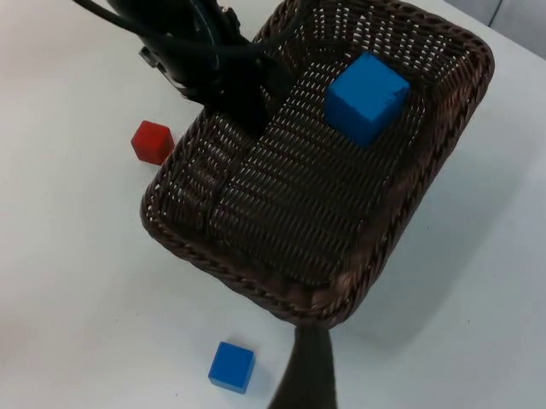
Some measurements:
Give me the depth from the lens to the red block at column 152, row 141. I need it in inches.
19.6in
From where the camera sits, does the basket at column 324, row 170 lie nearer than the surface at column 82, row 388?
no
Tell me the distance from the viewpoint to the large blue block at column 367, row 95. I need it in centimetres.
46.5cm
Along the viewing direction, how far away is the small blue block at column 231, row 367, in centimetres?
40.4cm
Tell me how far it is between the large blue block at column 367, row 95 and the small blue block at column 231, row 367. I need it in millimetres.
261mm
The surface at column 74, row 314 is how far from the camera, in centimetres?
45.3cm
